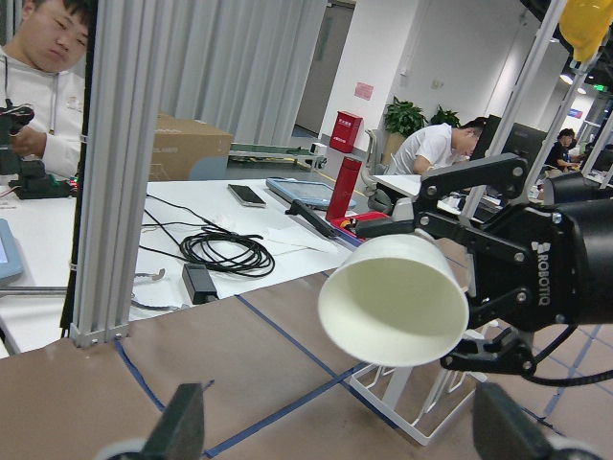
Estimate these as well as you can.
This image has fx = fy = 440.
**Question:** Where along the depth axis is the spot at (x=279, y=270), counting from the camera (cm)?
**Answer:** 107.0

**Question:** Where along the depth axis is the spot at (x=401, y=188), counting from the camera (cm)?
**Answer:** 225.8

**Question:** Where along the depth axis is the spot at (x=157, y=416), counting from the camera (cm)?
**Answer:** 50.4

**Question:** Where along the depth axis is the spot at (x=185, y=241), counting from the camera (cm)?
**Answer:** 104.1

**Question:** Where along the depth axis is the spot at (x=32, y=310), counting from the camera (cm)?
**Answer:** 71.0

